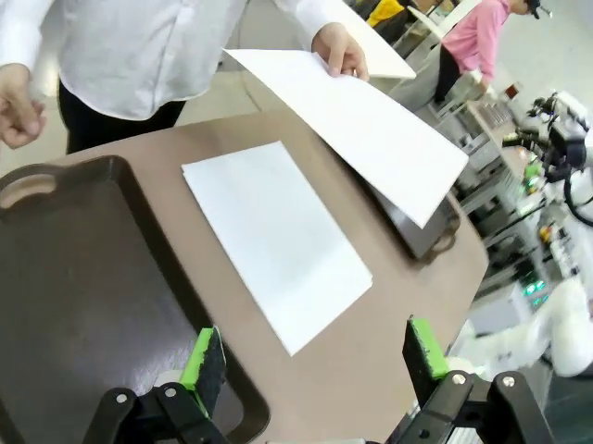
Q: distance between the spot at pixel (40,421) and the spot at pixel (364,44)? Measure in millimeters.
Looks like 1450 millimeters.
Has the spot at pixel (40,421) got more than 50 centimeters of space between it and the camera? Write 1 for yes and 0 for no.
0
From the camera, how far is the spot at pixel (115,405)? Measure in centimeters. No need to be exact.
The spot at pixel (115,405) sits about 8 centimeters away.
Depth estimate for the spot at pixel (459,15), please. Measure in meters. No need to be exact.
3.01 meters from the camera.
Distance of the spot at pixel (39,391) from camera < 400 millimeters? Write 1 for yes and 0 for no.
1
